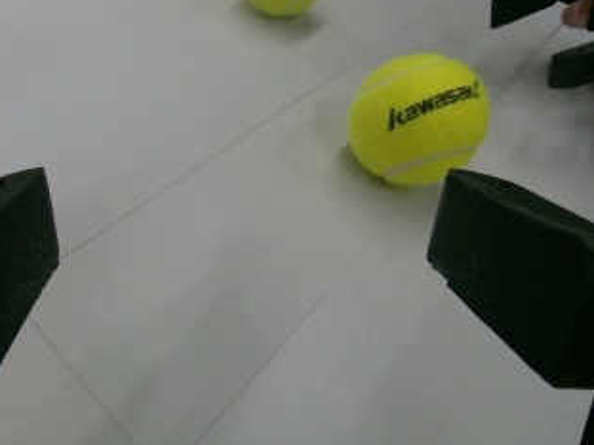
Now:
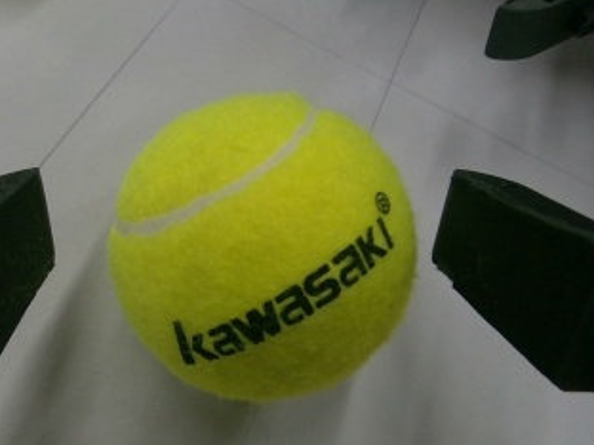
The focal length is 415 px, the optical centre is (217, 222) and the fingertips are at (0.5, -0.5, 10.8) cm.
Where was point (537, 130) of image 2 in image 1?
[589, 148]
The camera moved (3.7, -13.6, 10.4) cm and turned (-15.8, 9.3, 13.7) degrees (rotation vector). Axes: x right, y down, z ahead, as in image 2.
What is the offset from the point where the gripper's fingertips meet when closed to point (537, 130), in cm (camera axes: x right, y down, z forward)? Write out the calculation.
Match in image 1: (589, 148)
Lens distortion: small
With the camera's turn undone = (589, 148) rotated by (15.8, -9.3, -13.7) degrees = (476, -43)
Shift in y = -43 - 130 = -173 px
Pixels from centre = -43 - 222 = -265 px
Depth = (focal length × move down - pixels from centre × move ahead) / shift = (415 × (-13.6) - (-265) × 10.4) / (-173) = (-5644 - (-2756)) / (-173) = -2888 / (-173) = 16.7 cm
Right of the camera ≈ 13.1 cm
Down from the camera ≈ -3.8 cm
Offset = (right, down, depth) - fingertips = (13.1, -3.8, 16.7) - (0.5, -0.5, 10.8) = (12.6, -3.3, 5.9) cm
If I closed now, would that point be between the fingertips? no
